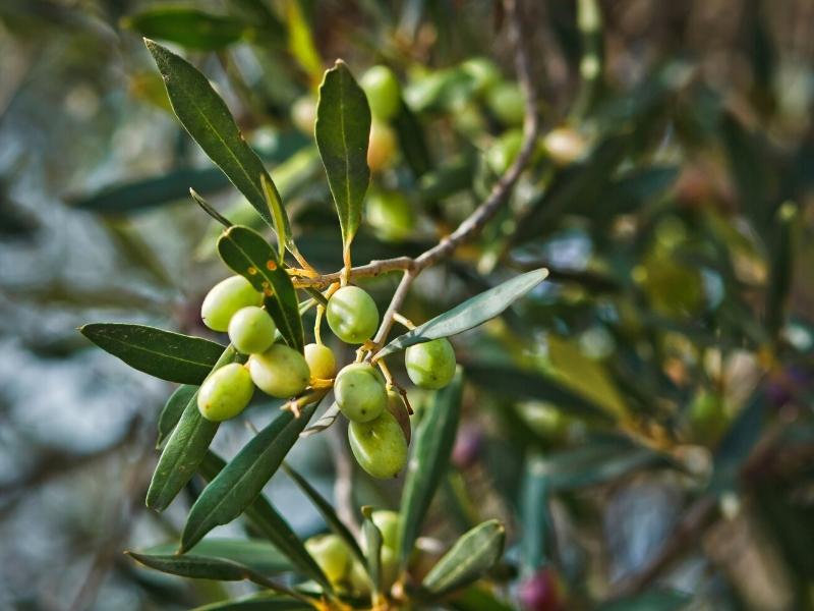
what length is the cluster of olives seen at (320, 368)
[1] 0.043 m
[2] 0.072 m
[2]
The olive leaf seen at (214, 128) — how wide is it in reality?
0.013 m
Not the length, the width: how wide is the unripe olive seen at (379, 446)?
0.016 m
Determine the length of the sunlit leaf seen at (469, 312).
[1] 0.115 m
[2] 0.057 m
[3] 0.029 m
[2]
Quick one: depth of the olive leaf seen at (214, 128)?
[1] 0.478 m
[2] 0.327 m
[1]
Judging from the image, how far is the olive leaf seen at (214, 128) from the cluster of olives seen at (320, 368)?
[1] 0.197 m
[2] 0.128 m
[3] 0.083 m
[3]
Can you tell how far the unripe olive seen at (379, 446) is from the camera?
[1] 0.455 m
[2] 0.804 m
[1]
